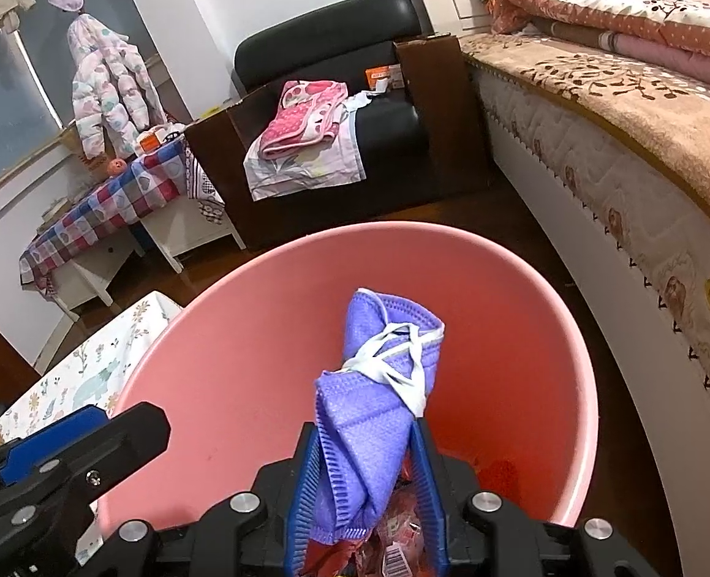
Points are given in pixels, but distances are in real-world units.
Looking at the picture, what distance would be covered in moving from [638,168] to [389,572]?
0.479 metres

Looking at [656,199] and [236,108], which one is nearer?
[656,199]

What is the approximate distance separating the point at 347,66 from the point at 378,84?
241 millimetres

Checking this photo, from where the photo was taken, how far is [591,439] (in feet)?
0.283

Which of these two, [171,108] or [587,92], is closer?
[587,92]

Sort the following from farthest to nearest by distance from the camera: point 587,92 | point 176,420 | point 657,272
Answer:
point 587,92
point 657,272
point 176,420

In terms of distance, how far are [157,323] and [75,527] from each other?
255mm

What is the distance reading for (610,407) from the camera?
520 millimetres

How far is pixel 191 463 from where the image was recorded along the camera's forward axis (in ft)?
0.625

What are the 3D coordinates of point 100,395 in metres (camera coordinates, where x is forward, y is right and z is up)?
(0.255, -0.214, -0.082)

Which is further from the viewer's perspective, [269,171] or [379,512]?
[269,171]

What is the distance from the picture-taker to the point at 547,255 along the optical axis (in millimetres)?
873

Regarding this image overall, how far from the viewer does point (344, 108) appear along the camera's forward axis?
1.131 metres

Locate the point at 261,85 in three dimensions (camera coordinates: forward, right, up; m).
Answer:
(1.455, -0.406, 0.902)

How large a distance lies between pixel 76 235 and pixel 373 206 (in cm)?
132.7

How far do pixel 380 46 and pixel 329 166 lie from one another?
679 millimetres

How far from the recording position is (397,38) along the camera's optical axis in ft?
4.288

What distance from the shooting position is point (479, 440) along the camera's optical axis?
252 millimetres

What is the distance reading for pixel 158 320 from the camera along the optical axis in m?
0.300

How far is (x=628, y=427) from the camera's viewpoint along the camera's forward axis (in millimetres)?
477

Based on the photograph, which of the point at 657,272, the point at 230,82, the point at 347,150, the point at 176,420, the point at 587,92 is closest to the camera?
the point at 176,420

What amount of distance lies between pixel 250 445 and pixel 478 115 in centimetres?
110.7

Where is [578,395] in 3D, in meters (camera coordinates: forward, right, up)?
(0.099, 0.070, -0.031)
